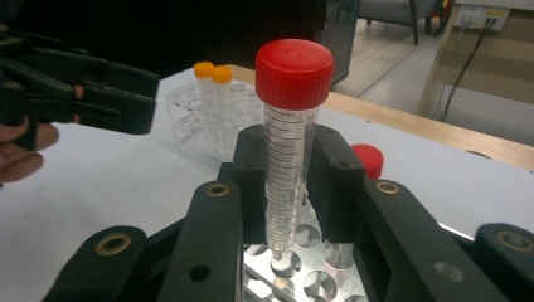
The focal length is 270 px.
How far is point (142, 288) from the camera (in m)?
0.05
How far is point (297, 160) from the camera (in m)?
0.08
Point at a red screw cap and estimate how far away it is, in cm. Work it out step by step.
Position in the image: (294, 61)
Endpoints: (256, 74), (331, 74)
Size in pixels = 331 - 256 = 75 px
True size ≈ 1.7 cm
Distance from the camera = focal length × true size / size in pixels = 270 × 1.7 / 75 = 6.1 cm
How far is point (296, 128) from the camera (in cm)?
7.1
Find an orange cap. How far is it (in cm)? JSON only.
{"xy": [203, 67], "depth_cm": 28.5}
